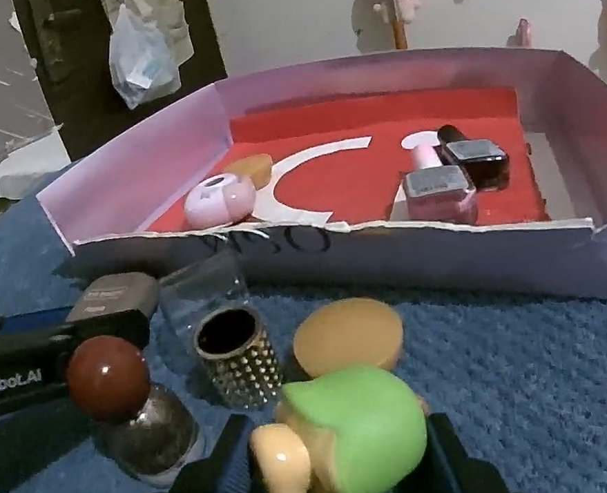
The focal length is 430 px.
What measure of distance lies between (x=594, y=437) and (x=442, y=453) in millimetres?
59

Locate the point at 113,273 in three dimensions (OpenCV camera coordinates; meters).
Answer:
(-0.113, 0.012, 0.234)

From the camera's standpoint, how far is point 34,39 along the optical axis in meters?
0.78

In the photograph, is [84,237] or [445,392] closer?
[445,392]

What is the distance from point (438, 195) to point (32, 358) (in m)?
0.18

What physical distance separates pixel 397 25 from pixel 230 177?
111.0 centimetres

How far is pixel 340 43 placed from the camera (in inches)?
53.08

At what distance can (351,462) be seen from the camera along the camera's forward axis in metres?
0.09

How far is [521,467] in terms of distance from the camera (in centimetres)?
9.8

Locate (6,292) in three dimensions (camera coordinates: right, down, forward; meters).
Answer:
(-0.256, 0.027, 0.298)

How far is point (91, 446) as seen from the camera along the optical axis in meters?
0.14

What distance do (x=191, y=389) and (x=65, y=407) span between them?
70mm

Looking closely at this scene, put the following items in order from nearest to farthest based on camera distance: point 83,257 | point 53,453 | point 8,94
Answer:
point 53,453 → point 83,257 → point 8,94

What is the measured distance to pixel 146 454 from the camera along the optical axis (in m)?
0.11

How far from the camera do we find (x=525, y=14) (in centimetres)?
105.2

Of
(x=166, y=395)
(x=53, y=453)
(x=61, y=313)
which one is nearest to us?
(x=166, y=395)

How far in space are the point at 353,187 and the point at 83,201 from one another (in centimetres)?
18.2

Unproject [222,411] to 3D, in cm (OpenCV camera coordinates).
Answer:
(-3.1, 5.9, 14.5)

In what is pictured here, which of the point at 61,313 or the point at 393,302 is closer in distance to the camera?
the point at 393,302

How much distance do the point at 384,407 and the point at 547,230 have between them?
8.2 cm

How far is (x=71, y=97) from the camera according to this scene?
911 millimetres

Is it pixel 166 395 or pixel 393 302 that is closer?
pixel 166 395

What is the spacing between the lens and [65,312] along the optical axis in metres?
0.20
